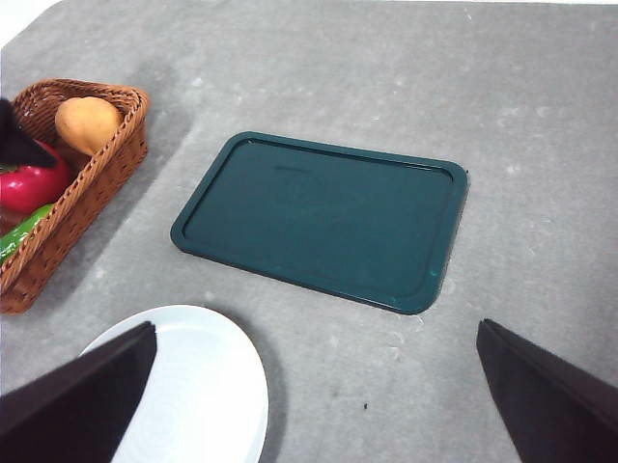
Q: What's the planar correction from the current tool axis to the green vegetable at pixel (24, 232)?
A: The gripper should go 0.290 m left and 0.088 m down.
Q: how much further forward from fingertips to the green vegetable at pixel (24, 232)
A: 0.301 m in the pointing direction.
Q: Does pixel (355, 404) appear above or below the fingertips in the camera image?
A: Pixel (355, 404) appears below the fingertips in the camera image.
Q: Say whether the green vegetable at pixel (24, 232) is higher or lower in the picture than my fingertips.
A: The green vegetable at pixel (24, 232) is higher in the picture.
